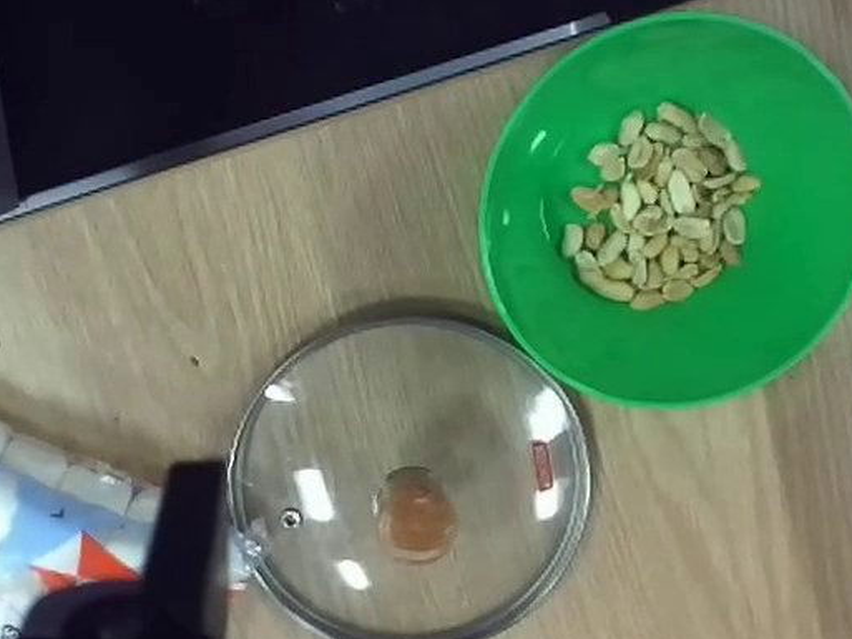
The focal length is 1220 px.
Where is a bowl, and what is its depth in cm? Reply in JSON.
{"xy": [691, 352], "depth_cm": 51.7}
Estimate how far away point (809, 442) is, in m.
0.59
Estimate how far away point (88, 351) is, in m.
0.57
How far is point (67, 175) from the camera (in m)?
1.32
